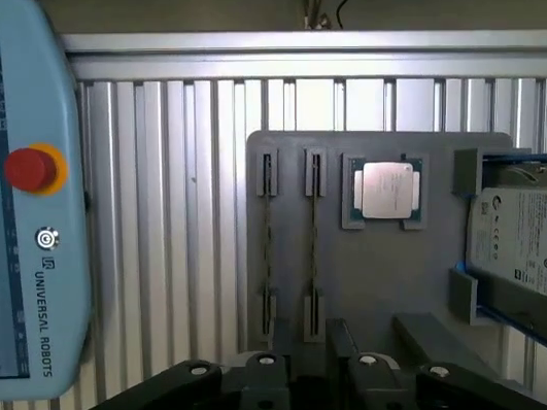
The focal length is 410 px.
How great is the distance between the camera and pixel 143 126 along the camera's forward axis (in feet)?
1.097

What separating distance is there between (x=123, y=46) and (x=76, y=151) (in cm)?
9.6

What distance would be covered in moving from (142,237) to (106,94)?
120 millimetres

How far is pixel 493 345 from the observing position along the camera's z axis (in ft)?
1.069

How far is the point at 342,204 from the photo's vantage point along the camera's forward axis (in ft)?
1.012

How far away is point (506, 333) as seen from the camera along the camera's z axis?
33.2 cm

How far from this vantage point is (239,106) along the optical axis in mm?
328

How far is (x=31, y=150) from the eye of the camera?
0.268m

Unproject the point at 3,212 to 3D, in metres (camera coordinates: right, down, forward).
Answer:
(-0.197, 0.006, 0.294)

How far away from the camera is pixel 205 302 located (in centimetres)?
33.7

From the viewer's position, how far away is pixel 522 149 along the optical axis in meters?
0.312

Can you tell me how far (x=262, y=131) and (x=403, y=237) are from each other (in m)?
0.139

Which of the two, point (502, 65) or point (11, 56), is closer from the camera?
point (11, 56)

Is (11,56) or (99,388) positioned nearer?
(11,56)

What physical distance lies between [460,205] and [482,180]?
3.0 centimetres

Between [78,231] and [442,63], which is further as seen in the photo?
[442,63]

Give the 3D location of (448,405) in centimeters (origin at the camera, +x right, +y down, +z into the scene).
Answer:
(4.1, 4.7, 9.5)

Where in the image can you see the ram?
[312, 249]
